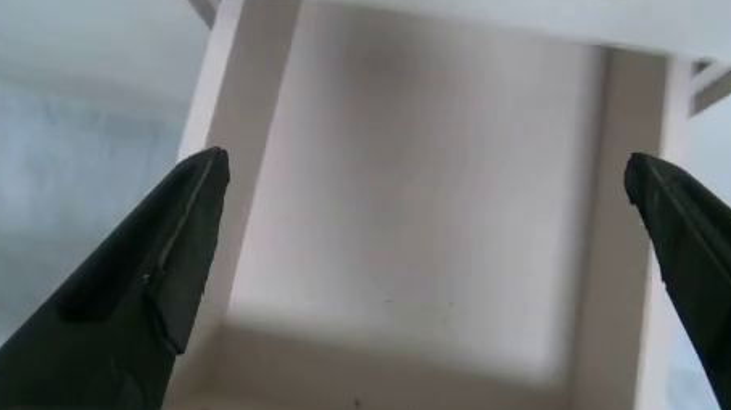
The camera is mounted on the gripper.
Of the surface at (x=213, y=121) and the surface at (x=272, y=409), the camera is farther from the surface at (x=272, y=409).
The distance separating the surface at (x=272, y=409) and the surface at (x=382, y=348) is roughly 110 millimetres.
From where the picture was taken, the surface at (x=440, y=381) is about 480 millimetres away.
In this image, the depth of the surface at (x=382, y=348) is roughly 488 millimetres.
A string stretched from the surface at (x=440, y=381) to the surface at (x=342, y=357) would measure 91 millimetres.
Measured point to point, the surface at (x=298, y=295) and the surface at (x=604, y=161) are 302 millimetres apart.
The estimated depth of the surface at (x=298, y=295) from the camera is 500 millimetres.
